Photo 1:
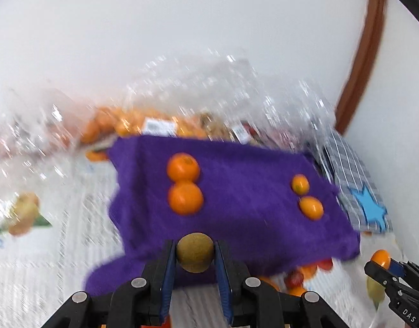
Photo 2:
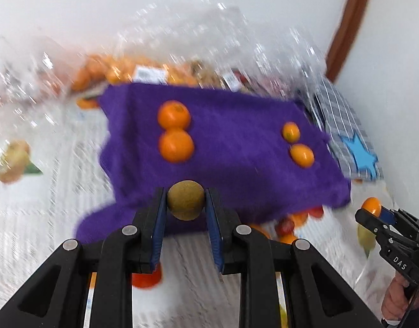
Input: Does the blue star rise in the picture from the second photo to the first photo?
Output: No.
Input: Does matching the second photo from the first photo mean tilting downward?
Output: Yes.
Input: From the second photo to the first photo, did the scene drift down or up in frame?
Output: Down.
